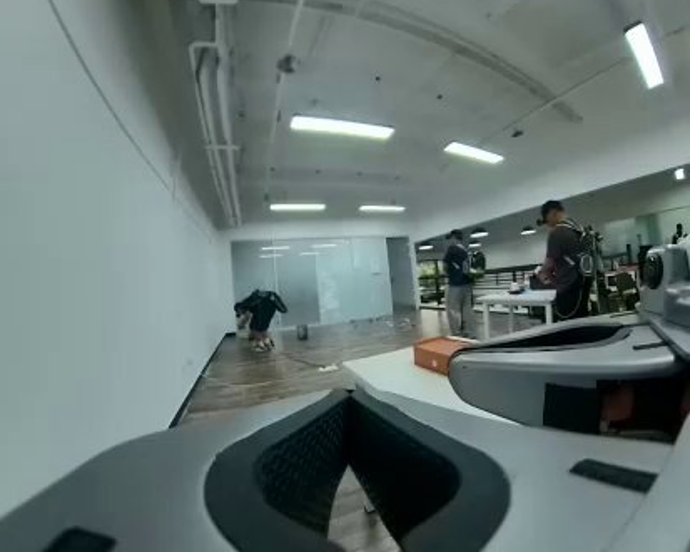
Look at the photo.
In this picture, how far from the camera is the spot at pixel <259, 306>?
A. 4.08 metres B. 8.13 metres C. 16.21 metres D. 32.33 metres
A

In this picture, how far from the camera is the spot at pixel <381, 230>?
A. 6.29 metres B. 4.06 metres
A

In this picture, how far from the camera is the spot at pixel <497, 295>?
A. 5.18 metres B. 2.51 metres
B

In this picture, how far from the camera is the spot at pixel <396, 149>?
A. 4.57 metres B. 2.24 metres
A

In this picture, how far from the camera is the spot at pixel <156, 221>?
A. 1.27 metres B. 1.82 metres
B

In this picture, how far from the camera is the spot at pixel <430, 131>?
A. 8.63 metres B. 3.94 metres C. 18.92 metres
B

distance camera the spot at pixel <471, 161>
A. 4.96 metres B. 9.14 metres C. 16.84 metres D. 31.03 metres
A

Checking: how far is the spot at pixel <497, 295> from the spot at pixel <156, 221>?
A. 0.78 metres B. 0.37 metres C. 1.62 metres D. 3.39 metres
D

